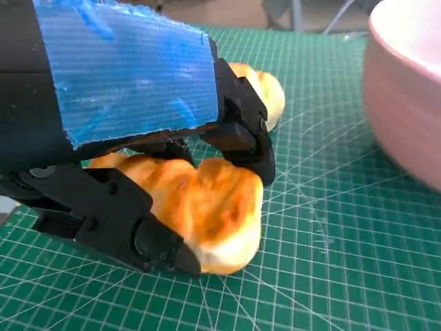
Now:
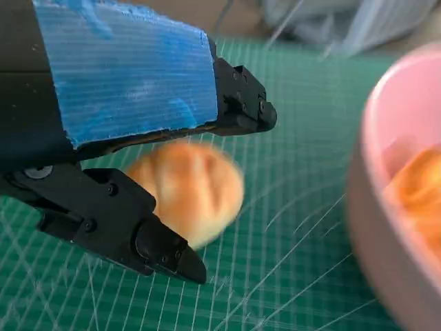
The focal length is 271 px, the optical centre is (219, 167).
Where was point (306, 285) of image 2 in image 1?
[335, 167]
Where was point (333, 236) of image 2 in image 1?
[356, 141]
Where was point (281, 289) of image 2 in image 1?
[315, 169]
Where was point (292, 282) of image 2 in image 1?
[323, 165]
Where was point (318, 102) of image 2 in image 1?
[341, 66]
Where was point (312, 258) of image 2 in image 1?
[339, 153]
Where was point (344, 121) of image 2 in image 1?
[363, 77]
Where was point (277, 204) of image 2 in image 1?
[309, 122]
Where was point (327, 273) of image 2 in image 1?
[352, 162]
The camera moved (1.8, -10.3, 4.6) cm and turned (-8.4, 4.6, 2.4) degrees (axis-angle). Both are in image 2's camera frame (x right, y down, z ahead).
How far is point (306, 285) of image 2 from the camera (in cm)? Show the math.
Same point in image 1: (335, 167)
Lens distortion: small
Corrected for the turn = (335, 167) rotated by (8.4, -4.6, -2.4) degrees = (310, 123)
Shift in y = 123 - 285 = -162 px
Pixels from centre = 123 - 167 = -44 px
Depth = (focal length × move down - pixels from centre × move ahead) / shift = (271 × (-10.3) - (-44) × 4.6) / (-162) = (-2791.3 - (-202.4)) / (-162) = -2588.9 / (-162) = 16.0 cm
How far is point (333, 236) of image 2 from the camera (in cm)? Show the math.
Same point in image 1: (356, 141)
Lens distortion: small
Corrected for the turn = (356, 141) rotated by (8.4, -4.6, -2.4) degrees = (331, 96)
Shift in y = 96 - 236 = -140 px
Pixels from centre = 96 - 167 = -71 px
Depth = (focal length × move down - pixels from centre × move ahead) / shift = (271 × (-10.3) - (-71) × 4.6) / (-140) = (-2791.3 - (-326.6)) / (-140) = -2464.7 / (-140) = 17.6 cm
